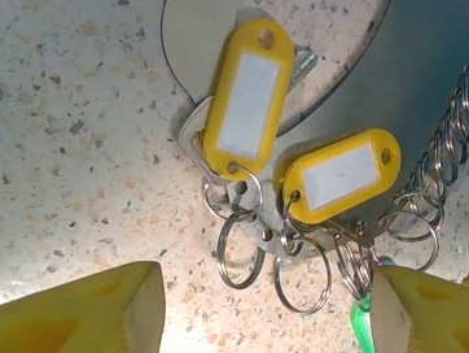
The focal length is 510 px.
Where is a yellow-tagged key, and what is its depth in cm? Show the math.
Pixel: (347, 171)
Edge pixels: (330, 146), (355, 206)
Span in pixels = sqrt((355 - 330)^2 + (206 - 146)^2) = 65 px
Physical span ≈ 2.2 cm
Depth = focal length * physical span / span in pixels = 510 * 2.2 / 65 = 17.3 cm
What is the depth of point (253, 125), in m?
0.150
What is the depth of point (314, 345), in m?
0.175
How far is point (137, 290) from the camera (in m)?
0.078
